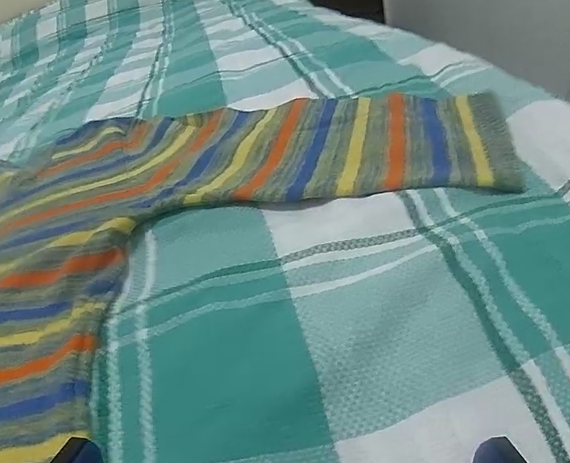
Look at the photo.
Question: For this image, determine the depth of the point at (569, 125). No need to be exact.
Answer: 0.28 m.

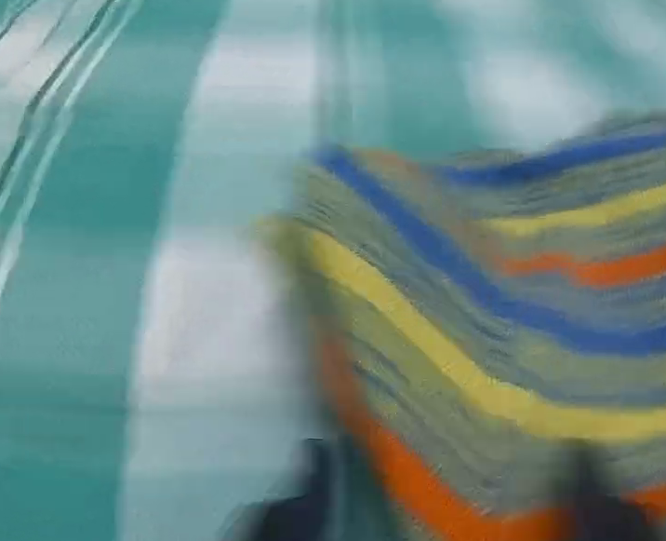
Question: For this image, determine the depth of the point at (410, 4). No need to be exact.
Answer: 0.44 m.

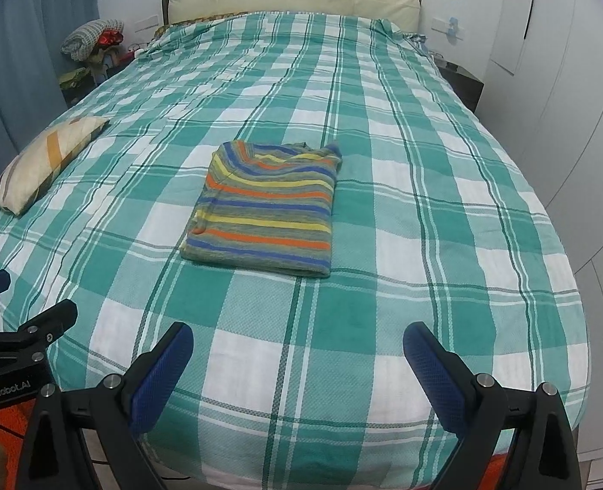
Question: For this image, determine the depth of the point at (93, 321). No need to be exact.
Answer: 0.26 m.

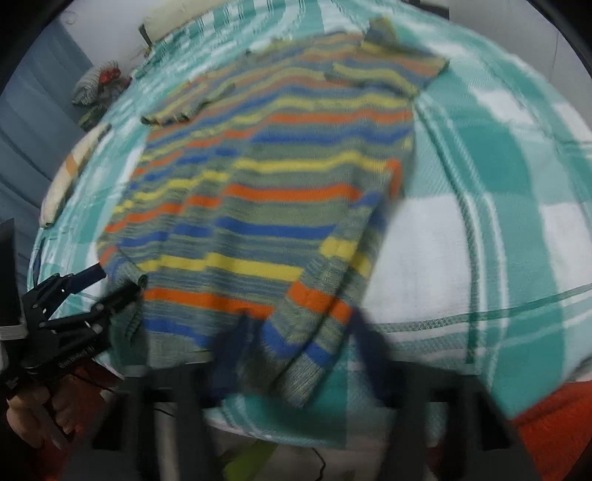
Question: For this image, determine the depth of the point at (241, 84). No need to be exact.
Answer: 0.27 m.

